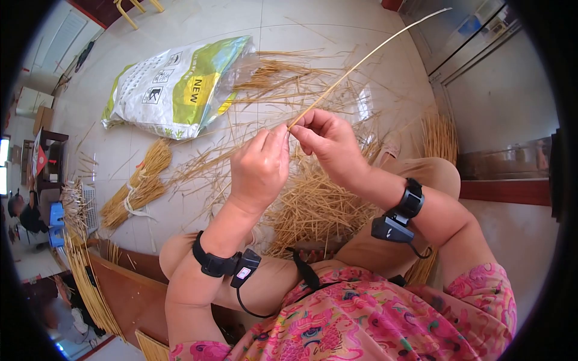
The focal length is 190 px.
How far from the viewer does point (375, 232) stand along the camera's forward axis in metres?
0.235

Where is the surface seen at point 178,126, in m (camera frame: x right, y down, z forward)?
(-0.436, -0.206, 0.671)

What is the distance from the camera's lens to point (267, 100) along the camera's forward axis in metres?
0.731

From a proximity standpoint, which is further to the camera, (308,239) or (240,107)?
(240,107)

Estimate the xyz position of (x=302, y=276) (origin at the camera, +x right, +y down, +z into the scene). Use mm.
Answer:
(49, 247, 402)

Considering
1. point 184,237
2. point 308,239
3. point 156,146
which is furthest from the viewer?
point 156,146

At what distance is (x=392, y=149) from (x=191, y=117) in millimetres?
807

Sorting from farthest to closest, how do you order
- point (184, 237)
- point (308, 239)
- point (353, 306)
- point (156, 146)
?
point (156, 146)
point (308, 239)
point (184, 237)
point (353, 306)

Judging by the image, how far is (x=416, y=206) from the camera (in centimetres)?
20.6

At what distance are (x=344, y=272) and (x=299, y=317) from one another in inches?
7.03

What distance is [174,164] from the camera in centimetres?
75.5

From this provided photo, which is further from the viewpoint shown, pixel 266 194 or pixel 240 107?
pixel 240 107

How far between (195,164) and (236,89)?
0.374 meters

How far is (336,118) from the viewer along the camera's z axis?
0.232m

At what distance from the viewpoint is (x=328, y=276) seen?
357mm

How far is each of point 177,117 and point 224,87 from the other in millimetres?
240

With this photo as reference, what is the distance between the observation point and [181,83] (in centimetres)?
65.5

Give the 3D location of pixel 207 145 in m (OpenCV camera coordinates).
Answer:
(-0.324, -0.131, 0.748)

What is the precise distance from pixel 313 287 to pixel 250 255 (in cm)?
18.7

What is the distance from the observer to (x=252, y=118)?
0.733m

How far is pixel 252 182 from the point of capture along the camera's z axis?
0.220m

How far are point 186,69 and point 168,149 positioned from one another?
1.283ft
